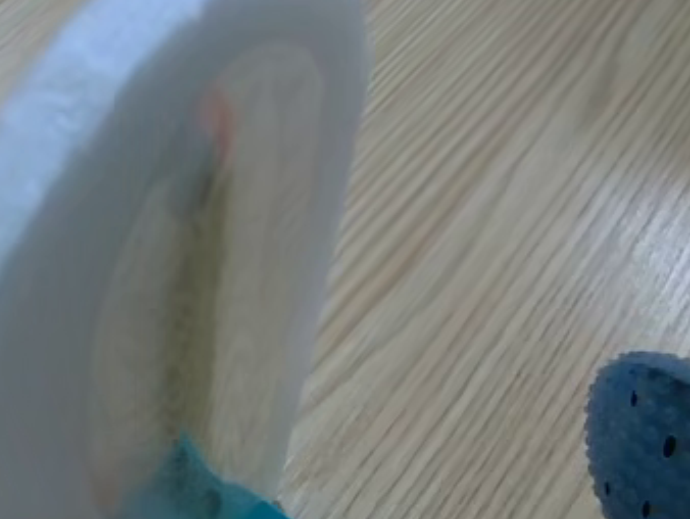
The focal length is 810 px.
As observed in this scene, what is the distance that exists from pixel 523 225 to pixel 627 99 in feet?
0.20

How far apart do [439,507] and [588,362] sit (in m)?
0.05

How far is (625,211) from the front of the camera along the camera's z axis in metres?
0.23

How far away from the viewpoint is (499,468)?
0.18 m

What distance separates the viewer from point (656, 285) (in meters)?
0.22

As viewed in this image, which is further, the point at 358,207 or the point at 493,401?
the point at 358,207

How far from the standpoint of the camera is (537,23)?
269mm

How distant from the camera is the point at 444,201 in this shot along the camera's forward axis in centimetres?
22.6

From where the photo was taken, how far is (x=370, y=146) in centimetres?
23.4

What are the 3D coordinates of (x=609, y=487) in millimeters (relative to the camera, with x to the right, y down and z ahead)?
(37, 32, 115)

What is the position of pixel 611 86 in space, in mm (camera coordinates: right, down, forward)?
(78, -50, 256)

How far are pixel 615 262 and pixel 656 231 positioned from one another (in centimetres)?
1.6

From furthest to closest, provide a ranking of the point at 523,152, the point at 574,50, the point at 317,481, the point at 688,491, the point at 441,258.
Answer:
the point at 574,50 > the point at 523,152 > the point at 441,258 > the point at 317,481 > the point at 688,491

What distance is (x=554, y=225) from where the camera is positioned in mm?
225

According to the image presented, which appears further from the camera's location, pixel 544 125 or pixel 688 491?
pixel 544 125

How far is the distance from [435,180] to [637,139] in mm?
62

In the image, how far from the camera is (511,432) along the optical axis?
0.621 ft

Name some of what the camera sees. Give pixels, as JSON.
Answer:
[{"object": "white foam leaf card", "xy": [145, 217]}]
